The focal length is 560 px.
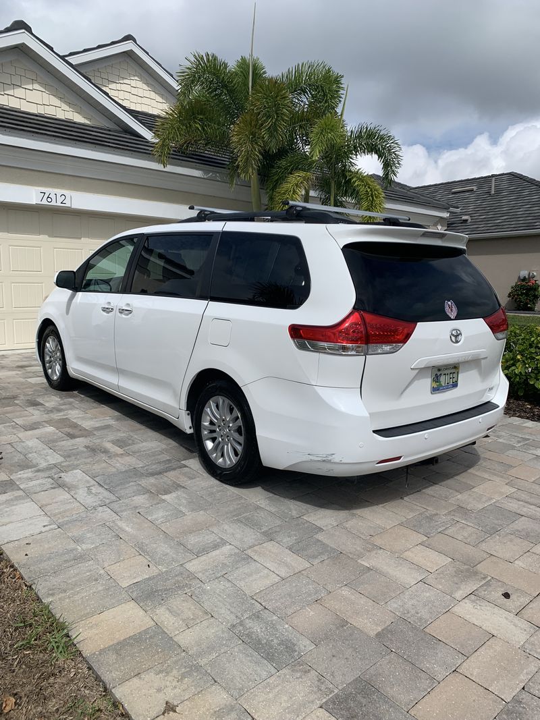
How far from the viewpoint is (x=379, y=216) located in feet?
14.0

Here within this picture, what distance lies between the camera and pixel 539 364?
20.9 feet

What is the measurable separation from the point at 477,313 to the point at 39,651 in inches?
123

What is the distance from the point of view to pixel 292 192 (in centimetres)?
980

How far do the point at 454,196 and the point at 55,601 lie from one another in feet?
89.0

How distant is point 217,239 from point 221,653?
272 cm

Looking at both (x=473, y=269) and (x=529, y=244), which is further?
(x=529, y=244)

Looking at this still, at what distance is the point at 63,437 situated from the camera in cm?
491

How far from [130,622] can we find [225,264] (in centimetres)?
237

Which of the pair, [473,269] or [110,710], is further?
[473,269]

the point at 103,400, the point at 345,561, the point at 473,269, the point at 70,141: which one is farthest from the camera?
the point at 70,141

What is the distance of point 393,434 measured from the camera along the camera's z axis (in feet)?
10.7

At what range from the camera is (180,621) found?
2.50 meters

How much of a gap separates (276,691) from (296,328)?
6.00 ft

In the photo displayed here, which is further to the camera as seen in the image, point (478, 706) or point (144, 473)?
point (144, 473)

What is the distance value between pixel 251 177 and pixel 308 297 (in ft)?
26.0

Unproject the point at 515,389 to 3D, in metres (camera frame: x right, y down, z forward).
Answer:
(2.93, 0.35, 6.64)

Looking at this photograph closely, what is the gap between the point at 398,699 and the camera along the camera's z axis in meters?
2.09

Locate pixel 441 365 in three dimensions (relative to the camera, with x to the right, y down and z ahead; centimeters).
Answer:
(106, 3, 345)

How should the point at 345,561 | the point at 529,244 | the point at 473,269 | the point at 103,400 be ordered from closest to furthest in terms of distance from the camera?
the point at 345,561, the point at 473,269, the point at 103,400, the point at 529,244

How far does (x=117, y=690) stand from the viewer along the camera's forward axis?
2.09m

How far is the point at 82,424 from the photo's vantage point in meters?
5.32

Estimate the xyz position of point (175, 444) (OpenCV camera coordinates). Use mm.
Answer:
(-821, 731, 4820)
